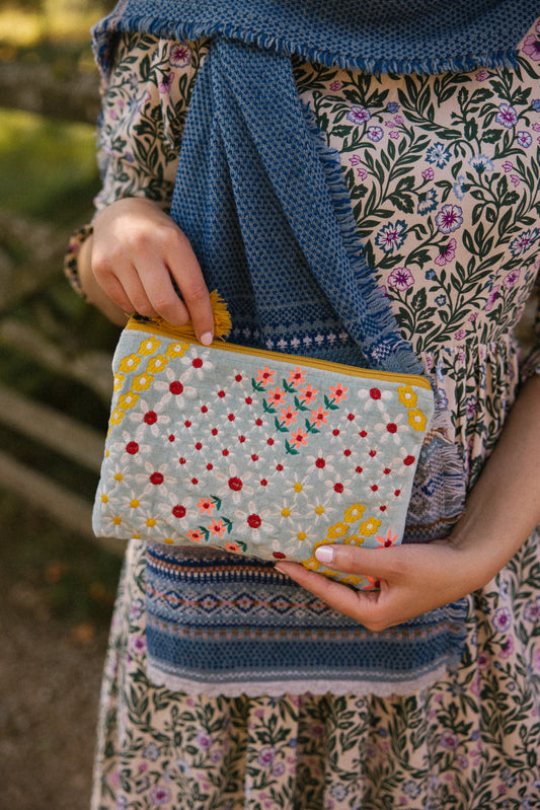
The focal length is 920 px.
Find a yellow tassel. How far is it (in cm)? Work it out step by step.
Pixel: (218, 321)
Endpoints: (158, 327), (229, 314)
Span in the image = sqrt((229 - 158)**2 + (327 - 314)**2) = 72 px
Actual span ~ 5.3 cm
Depth = focal length * actual span / span in the image = 920 * 5.3 / 72 = 67.7 cm
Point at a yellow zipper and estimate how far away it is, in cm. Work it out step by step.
Pixel: (272, 355)
Endpoints: (129, 324), (430, 385)
Span in the image = sqrt((430 - 129)**2 + (385 - 324)**2) = 307 px
Actual span ~ 22.5 cm
Depth = focal length * actual span / span in the image = 920 * 22.5 / 307 = 67.4 cm
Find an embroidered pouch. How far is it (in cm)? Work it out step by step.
Pixel: (254, 449)
Endpoints: (108, 434), (415, 467)
Span in the image = sqrt((415 - 108)**2 + (467 - 434)**2) = 309 px
Actual span ~ 22.4 cm
Depth = focal length * actual span / span in the image = 920 * 22.4 / 309 = 66.7 cm
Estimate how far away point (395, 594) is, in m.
0.681
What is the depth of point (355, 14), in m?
0.662
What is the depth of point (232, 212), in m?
0.674
